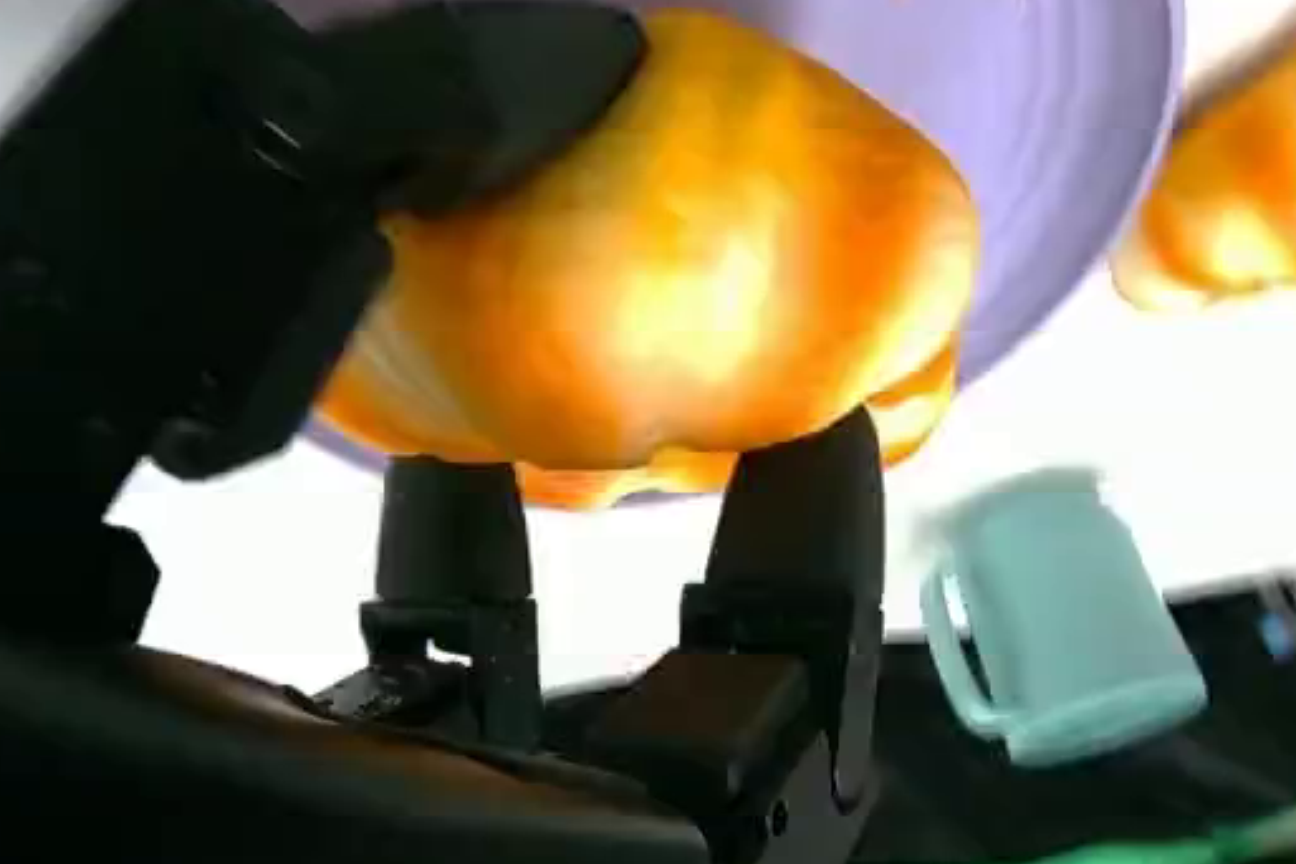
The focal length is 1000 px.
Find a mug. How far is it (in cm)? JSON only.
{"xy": [1090, 668], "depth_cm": 35.7}
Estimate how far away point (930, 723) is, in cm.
83.9
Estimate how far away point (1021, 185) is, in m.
0.220
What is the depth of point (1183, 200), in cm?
22.9
